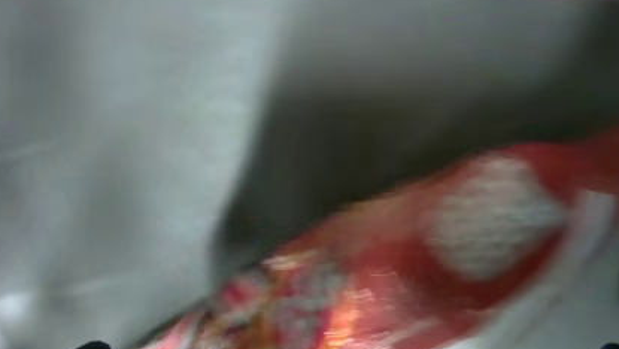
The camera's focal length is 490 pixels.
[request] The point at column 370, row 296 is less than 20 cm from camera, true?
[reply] yep
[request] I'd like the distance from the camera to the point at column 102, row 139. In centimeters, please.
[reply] about 11.7 cm
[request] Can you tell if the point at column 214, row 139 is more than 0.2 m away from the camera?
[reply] nope
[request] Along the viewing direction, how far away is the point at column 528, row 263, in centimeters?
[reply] about 8.9 cm
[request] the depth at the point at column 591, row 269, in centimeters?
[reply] about 10.3 cm
